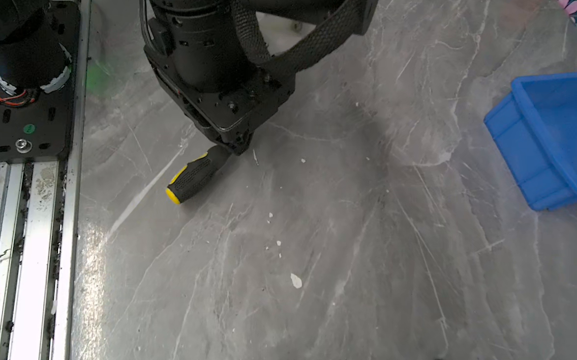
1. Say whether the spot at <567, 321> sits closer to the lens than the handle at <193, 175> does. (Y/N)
N
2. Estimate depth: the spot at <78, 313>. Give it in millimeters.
250 mm
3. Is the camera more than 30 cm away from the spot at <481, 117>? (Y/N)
Y
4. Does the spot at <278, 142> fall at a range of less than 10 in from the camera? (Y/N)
N
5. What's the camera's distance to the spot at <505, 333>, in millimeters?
326 mm
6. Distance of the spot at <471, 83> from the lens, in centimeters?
47.3 cm
